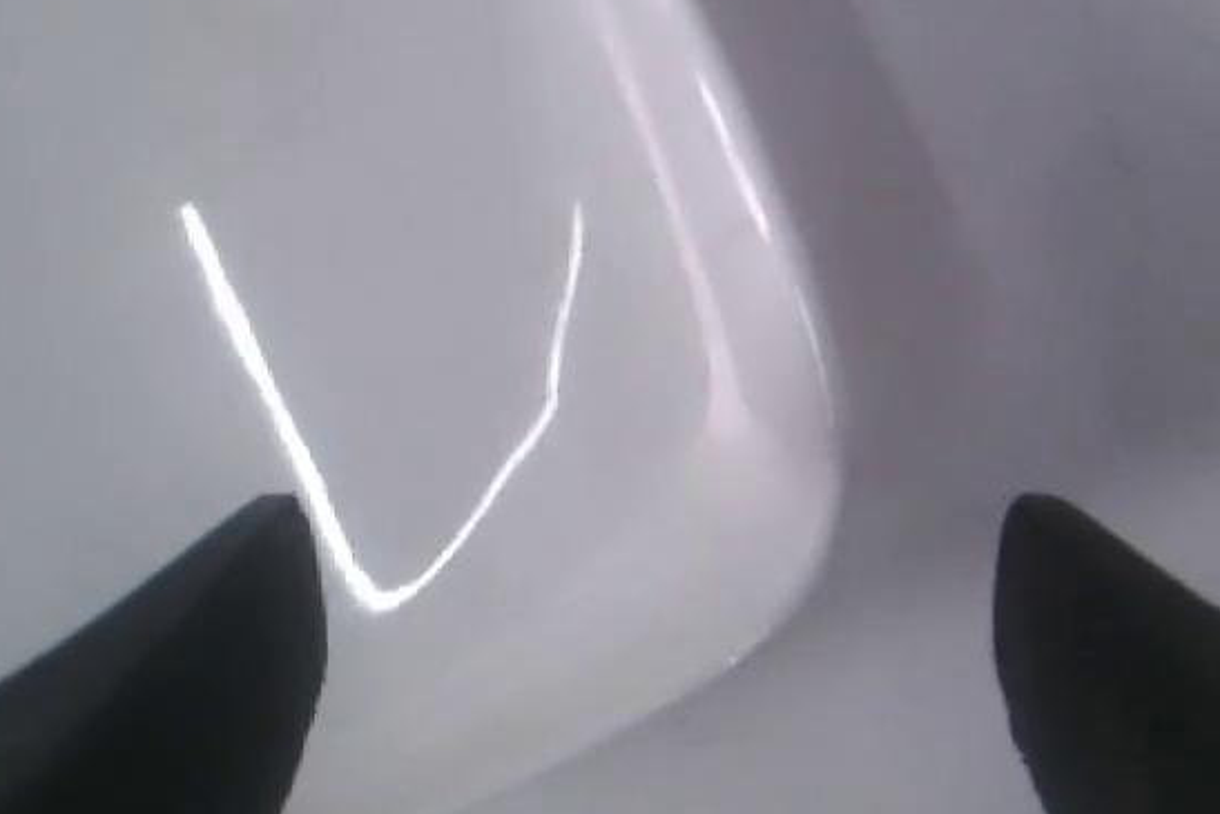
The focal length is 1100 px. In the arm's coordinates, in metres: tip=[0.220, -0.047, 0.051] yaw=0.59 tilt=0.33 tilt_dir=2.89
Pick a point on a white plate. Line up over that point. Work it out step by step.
White plate: at (360, 192)
Going straight down, the gripper lands at: (717, 509)
Error right in the image ≈ -0.059 m
Error up in the image ≈ 0.049 m
Image right, in the arm's axes = (cos(yaw), sin(yaw)) = (cos(0.59), sin(0.59)) = (0.831, 0.556)
Image up, in the arm's axes = (-sin(yaw), cos(yaw)) = (-0.556, 0.831)
Move = error right · image right + error up · image up = -0.059 · (0.831, 0.556) + 0.049 · (-0.556, 0.831) = (-0.076, 0.008) m
Goal = tip + move = (0.220, -0.047) + (-0.076, 0.008) = (0.144, -0.039) m
Length of the move = √((-0.076)² + 0.008²) = 0.076 m
Lined up before moving (within 0.02 m)? 0.076 ≥ 0.02, so no
